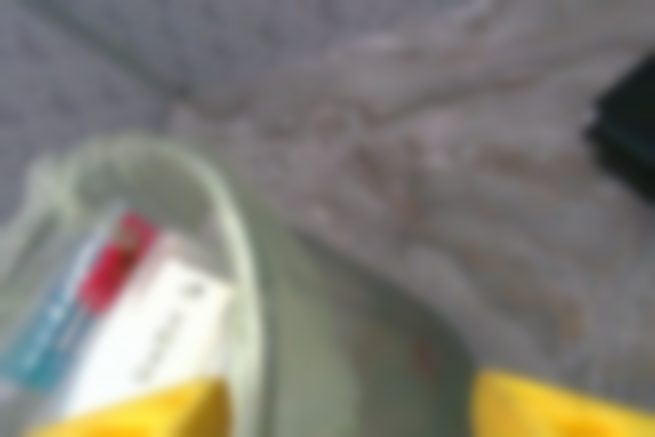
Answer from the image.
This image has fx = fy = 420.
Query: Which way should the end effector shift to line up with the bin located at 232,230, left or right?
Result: Left
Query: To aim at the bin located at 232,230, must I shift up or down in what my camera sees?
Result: Up
